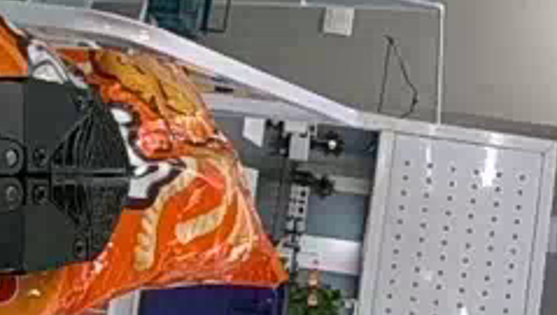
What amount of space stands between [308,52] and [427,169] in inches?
68.16

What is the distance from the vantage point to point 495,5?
2.190 metres

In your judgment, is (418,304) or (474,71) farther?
(474,71)

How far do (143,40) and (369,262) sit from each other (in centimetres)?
33.7

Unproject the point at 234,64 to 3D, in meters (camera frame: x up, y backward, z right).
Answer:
(0.072, -0.396, -0.034)

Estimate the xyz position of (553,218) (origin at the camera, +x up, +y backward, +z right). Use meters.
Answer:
(-0.378, -3.054, 1.715)

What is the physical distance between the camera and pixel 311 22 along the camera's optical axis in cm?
222.0

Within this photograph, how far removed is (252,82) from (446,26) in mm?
2011

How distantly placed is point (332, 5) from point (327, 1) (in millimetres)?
35

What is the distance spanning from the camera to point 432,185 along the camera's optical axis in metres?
0.541

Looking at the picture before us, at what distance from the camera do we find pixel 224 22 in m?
2.210

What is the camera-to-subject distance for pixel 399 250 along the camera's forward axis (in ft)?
1.769

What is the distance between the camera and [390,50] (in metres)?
2.169

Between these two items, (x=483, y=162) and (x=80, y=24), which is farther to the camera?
(x=483, y=162)

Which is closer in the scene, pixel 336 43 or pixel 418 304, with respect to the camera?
pixel 418 304

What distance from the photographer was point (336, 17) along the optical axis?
2.205 meters

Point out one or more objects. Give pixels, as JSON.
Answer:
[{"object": "orange snack bag", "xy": [208, 218]}]

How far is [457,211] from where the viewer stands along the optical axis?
1.762 ft
